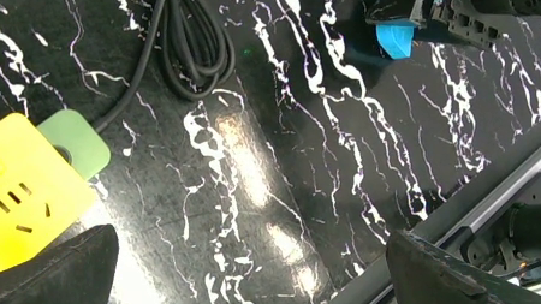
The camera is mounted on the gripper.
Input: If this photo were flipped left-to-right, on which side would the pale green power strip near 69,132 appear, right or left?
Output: Right
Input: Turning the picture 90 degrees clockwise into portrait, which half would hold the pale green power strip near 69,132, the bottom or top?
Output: Top
